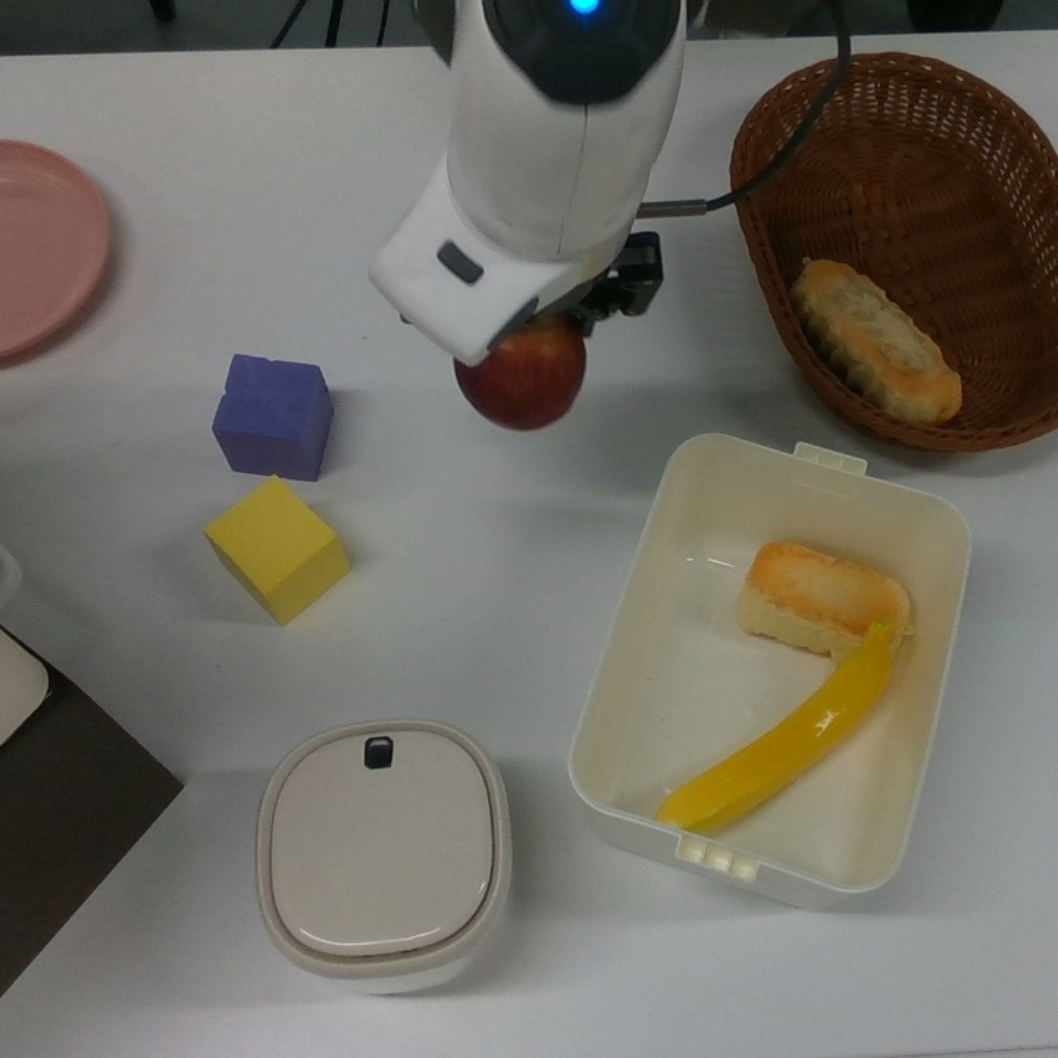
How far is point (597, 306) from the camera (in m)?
0.73
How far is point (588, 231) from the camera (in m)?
0.55
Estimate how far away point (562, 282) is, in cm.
57.9
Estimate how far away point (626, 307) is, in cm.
73.4
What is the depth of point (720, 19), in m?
0.55
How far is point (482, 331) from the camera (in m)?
0.57
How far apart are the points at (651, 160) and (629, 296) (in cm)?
20.7
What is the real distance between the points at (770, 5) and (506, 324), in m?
0.17
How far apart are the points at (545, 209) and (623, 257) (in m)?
0.18
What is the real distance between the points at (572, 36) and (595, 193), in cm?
7.2
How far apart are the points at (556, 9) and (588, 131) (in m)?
0.04
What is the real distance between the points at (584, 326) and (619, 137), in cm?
30.6
